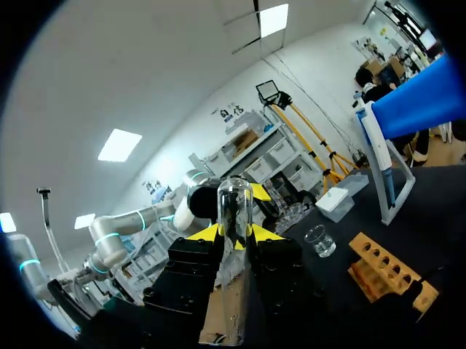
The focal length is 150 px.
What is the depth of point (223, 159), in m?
1.92
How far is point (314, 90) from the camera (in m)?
2.15
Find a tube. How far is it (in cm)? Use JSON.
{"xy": [234, 206], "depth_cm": 10.1}
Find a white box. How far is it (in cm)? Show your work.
Position in the image: (259, 170)
Endpoints: (252, 177), (266, 163)
Size in pixels = √((266 - 252)² + (177 - 163)²) = 20 px
Physical size ≈ 23.6 cm
Distance from the camera = focal length · physical size / size in pixels = 150 · 23.6 / 20 = 177.0 cm
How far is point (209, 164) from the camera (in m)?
1.92
